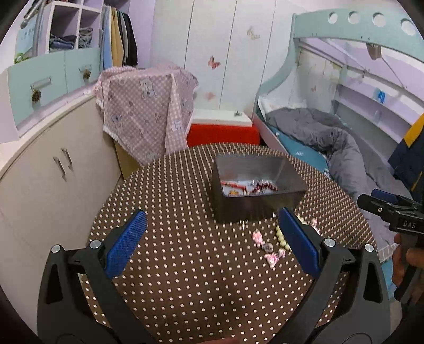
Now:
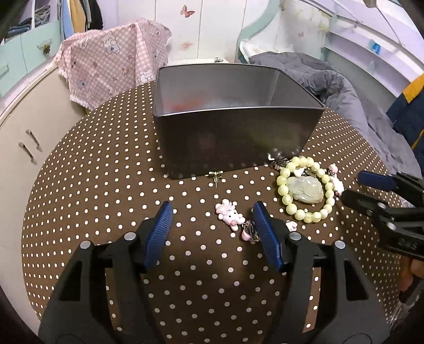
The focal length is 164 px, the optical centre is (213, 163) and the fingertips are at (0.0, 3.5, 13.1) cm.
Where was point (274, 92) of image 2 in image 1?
[280, 173]
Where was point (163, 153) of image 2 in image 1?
[215, 208]
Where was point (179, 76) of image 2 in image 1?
[226, 161]
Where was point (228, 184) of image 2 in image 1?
[249, 228]
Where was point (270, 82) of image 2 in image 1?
[278, 167]
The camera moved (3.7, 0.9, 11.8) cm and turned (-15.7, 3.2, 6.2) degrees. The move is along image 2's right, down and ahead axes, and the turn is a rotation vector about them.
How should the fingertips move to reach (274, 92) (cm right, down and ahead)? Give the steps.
In image 1: (280, 173)
Lens distortion: too large to triangulate
Estimated depth ≈ 18.9 cm
Right of the camera ≈ 8.0 cm
Down from the camera ≈ -9.3 cm
Offset = (right, down, depth) - fingertips = (8.0, -9.3, 18.9) - (0.0, 3.5, 13.1) = (8.0, -12.8, 5.8) cm
Would the fingertips close on that exact spot? no
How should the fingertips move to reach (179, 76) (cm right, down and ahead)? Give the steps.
In image 1: (226, 161)
Lens distortion: too large to triangulate
Estimated depth ≈ 15.3 cm
Right of the camera ≈ -3.6 cm
Down from the camera ≈ -9.3 cm
Offset = (right, down, depth) - fingertips = (-3.6, -9.3, 15.3) - (0.0, 3.5, 13.1) = (-3.6, -12.8, 2.2) cm
Would the fingertips close on that exact spot? no
